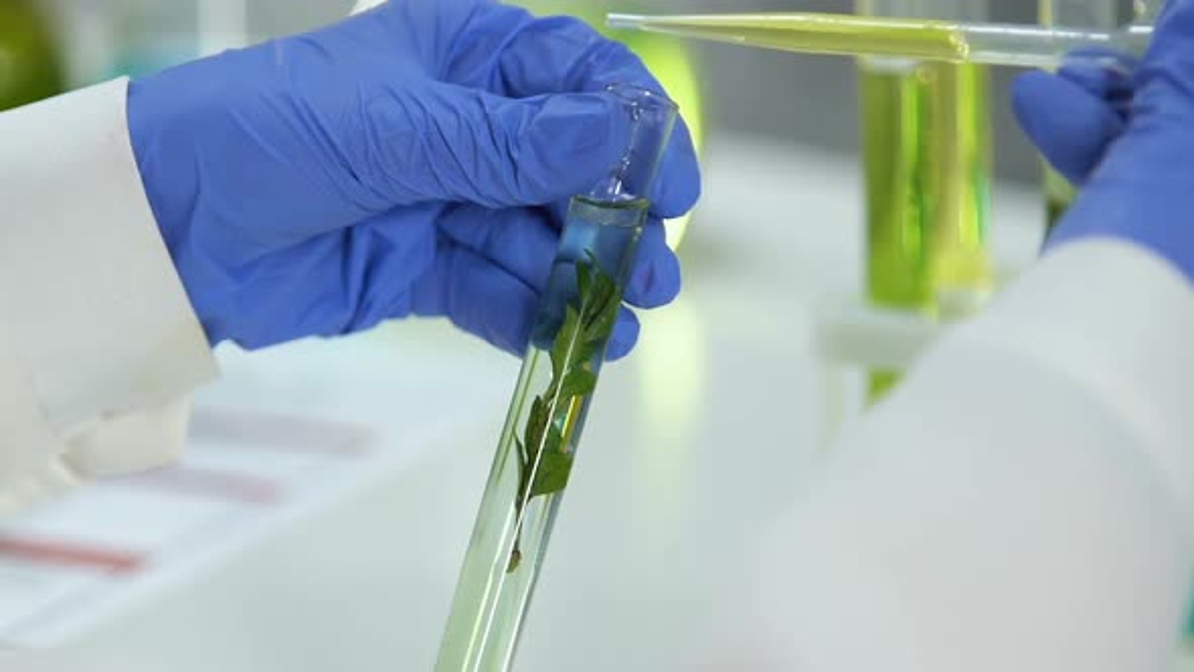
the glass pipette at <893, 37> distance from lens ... 598 mm
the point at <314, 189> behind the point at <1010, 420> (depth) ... 163 mm
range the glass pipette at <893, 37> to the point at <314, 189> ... 159 mm
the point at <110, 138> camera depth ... 659 mm
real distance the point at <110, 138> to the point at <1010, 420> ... 279 mm
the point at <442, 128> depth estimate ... 629 mm
